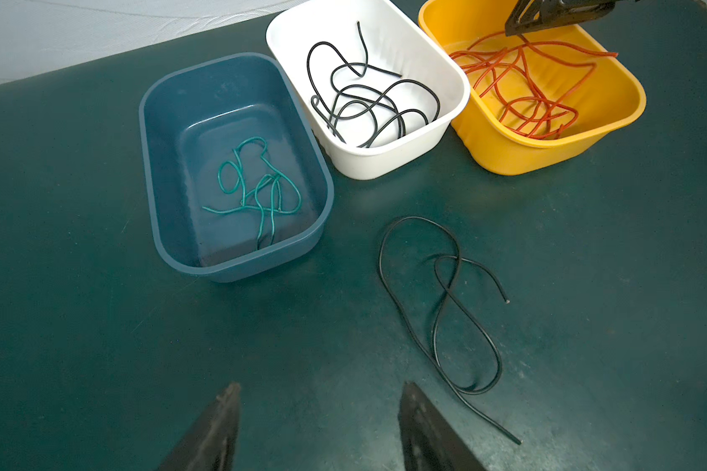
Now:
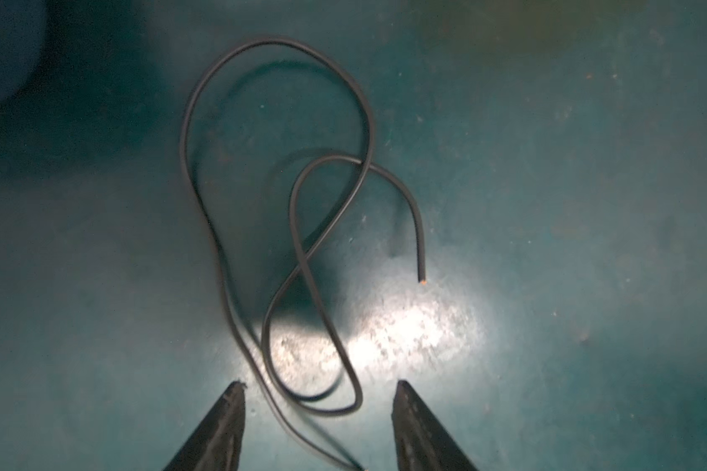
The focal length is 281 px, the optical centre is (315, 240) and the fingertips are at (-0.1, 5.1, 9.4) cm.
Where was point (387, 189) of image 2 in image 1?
[472, 267]
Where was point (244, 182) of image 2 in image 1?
[405, 273]
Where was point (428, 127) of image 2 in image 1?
[480, 240]
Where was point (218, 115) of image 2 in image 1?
[387, 247]
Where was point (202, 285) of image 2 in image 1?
[393, 325]
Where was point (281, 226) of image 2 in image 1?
[426, 290]
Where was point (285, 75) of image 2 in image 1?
[413, 229]
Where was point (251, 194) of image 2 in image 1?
[409, 278]
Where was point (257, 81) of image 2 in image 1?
[401, 233]
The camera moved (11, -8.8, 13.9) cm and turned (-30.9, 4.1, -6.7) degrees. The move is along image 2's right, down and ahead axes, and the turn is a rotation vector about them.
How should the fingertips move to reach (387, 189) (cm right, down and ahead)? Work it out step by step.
Match in image 1: (472, 267)
Lens distortion: small
Without the rotation = (472, 267) rotated by (30.9, -4.1, 6.7) degrees = (463, 128)
Parallax in x = 463 − 387 = 76 px
Pixels from centre = 463 − 315 = 148 px
Depth = (focal length × move right − pixels from centre × move ahead) / parallax = (281 × 11 − 148 × 13.9) / 76 = (3091 − 2057.2) / 76 = 1033.8 / 76 = 13.6 cm
Right of the camera ≈ 3.5 cm
Down from the camera ≈ -2.3 cm
From the fingertips = (right, down, depth) − fingertips = (3.5, -2.3, 13.6) − (-0.1, 5.1, 9.4) = (3.6, -7.4, 4.2) cm
Would closing now pinch that exact spot? no
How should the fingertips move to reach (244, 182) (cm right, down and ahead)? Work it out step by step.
Match in image 1: (405, 273)
Lens distortion: small
Without the rotation = (405, 273) rotated by (30.9, -4.1, 6.7) degrees = (394, 125)
Parallax in x = 394 − 244 = 150 px
Pixels from centre = 394 − 315 = 79 px
Depth = (focal length × move right − pixels from centre × move ahead) / parallax = (281 × 11 − 79 × 13.9) / 150 = (3091 − 1098.1) / 150 = 1992.9 / 150 = 13.3 cm
Right of the camera ≈ -3.3 cm
Down from the camera ≈ -2.6 cm
From the fingertips = (right, down, depth) − fingertips = (-3.3, -2.6, 13.3) − (-0.1, 5.1, 9.4) = (-3.2, -7.7, 3.9) cm
Would closing now pinch that exact spot? no
